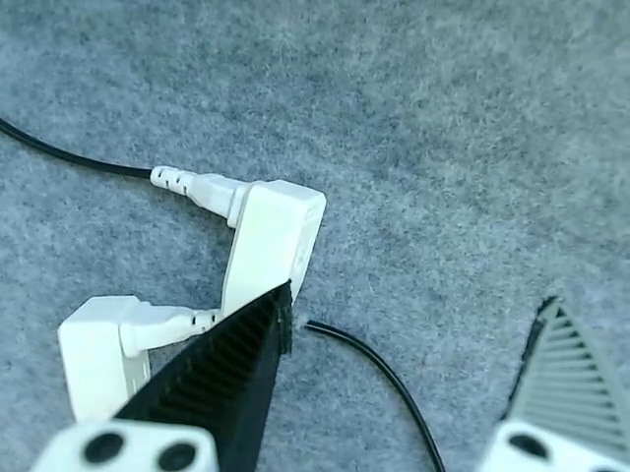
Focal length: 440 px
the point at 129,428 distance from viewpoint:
8 cm.
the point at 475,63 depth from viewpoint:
14 cm.
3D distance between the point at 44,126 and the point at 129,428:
13 cm.
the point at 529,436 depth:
7 cm.
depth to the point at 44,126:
16 cm.
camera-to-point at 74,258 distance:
17 cm.
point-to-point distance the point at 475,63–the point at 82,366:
17 cm.
